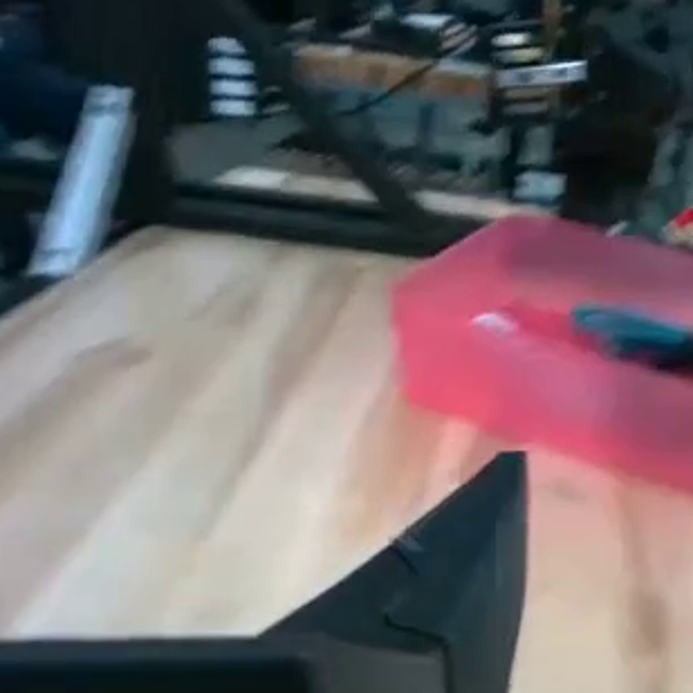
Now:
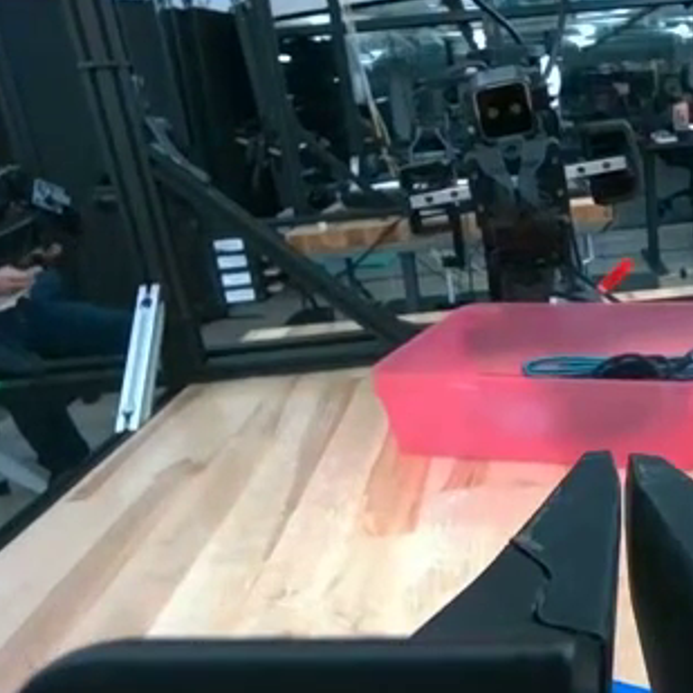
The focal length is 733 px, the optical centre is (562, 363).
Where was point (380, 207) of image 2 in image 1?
[413, 45]
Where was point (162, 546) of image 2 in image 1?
[64, 478]
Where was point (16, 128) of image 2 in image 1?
out of view
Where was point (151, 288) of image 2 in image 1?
[123, 91]
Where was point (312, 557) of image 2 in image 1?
[269, 550]
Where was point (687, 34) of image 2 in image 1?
out of view
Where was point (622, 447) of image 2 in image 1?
out of view
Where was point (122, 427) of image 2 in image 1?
[49, 269]
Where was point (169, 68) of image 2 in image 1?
out of view
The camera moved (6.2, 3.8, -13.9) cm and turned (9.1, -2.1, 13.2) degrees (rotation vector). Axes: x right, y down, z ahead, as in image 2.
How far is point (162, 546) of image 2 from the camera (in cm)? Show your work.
Same point in image 1: (64, 478)
Lens distortion: too large to triangulate
Depth by eye ≈ 46.3 cm
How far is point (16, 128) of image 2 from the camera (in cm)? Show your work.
Same point in image 1: out of view, so can't triangulate
Depth by eye ≈ 212.9 cm
